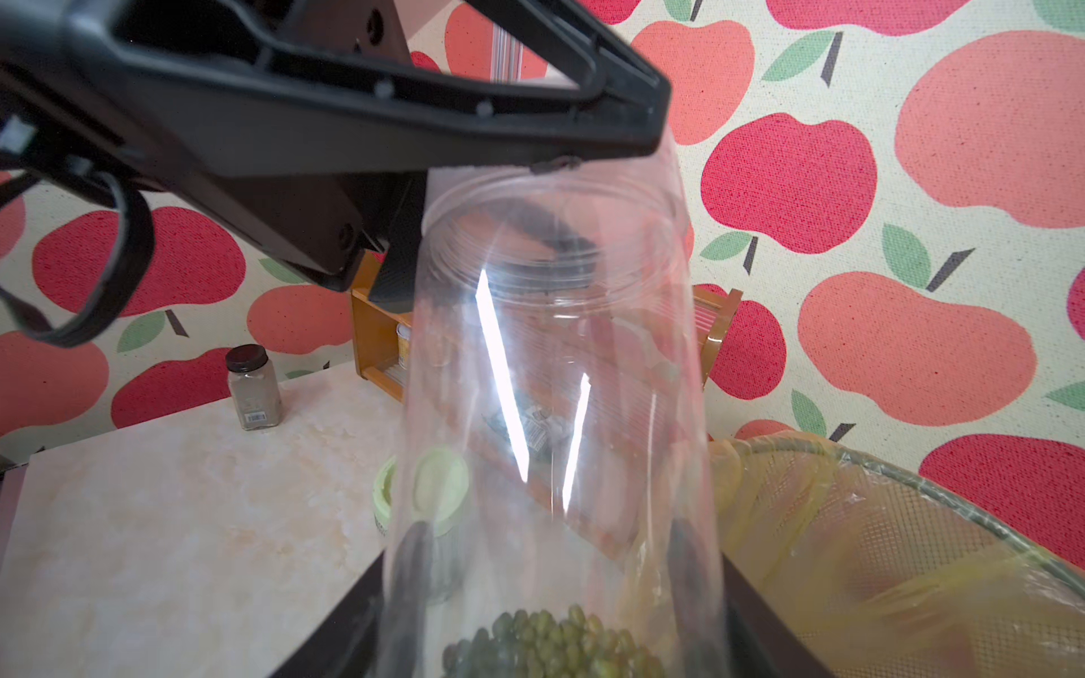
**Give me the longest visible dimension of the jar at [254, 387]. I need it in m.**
0.111 m

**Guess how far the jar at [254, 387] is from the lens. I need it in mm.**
498 mm

